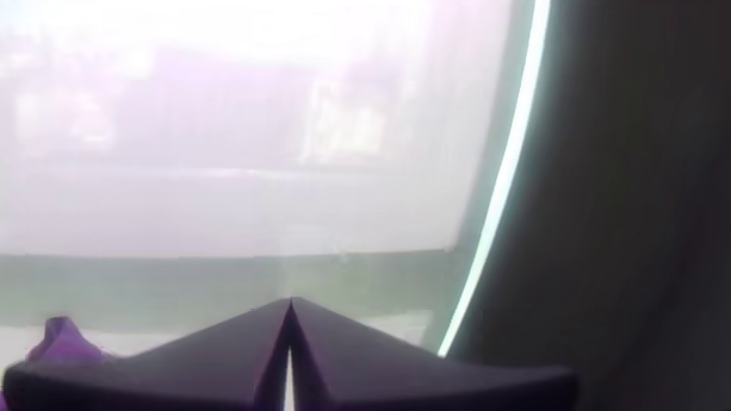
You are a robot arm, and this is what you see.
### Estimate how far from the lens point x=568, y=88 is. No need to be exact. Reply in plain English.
Roughly 17 inches from the viewpoint.

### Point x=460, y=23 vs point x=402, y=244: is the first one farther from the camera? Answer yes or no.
No.

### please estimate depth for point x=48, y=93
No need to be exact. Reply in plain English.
The camera is 10 inches from point x=48, y=93.

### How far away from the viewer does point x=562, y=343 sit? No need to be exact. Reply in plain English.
About 19 inches.

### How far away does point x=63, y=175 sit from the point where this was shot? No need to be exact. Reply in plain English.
It's 11 inches away.

